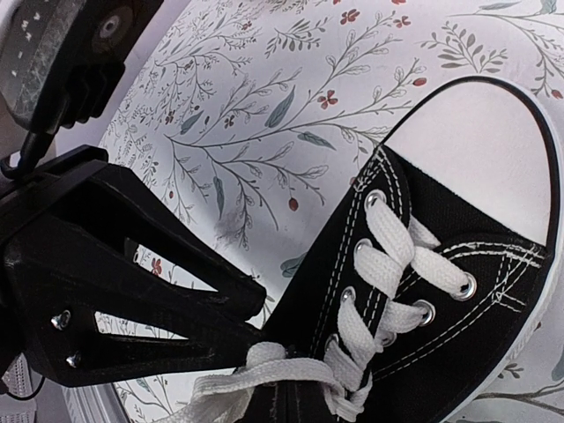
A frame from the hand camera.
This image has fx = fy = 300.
**What's the distance from my viewpoint to point (244,250)?
A. 29 centimetres
B. 18 centimetres**
B

**Please tell me whether point (486,56) or point (174,100) is farther from the camera.
A. point (486,56)
B. point (174,100)**
B

**Looking at this photo, what's the depth of point (155,190)?
A. 55 centimetres
B. 115 centimetres
C. 239 centimetres
D. 27 centimetres**
D

**What distance is point (28,211) from the camera at?
A. 1 centimetre
B. 7 centimetres
C. 4 centimetres
D. 2 centimetres**
B

**From the camera, how far is point (437,39)?
A. 14 centimetres
B. 65 centimetres
C. 140 centimetres
D. 30 centimetres**
A

**So how far away from us is point (101,389) in this picture?
A. 9 centimetres
B. 5 centimetres
C. 15 centimetres
D. 24 centimetres**
D

